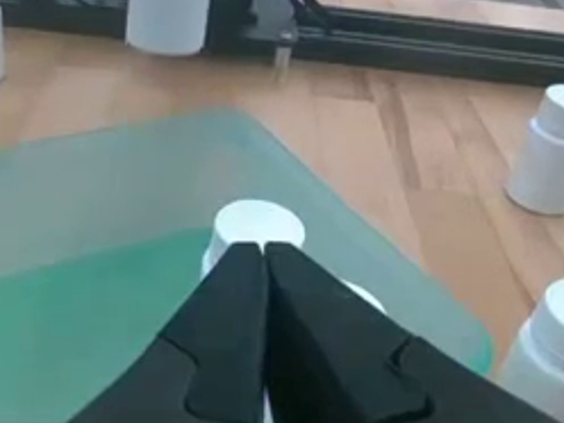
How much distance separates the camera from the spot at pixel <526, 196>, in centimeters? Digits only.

47.0

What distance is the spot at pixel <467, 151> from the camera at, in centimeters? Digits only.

52.2

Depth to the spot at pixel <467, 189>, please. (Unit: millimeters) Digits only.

481

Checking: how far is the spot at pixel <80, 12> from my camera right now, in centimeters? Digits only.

56.5

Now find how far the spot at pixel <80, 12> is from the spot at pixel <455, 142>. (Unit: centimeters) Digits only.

30.0

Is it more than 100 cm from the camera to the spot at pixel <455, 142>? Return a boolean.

false

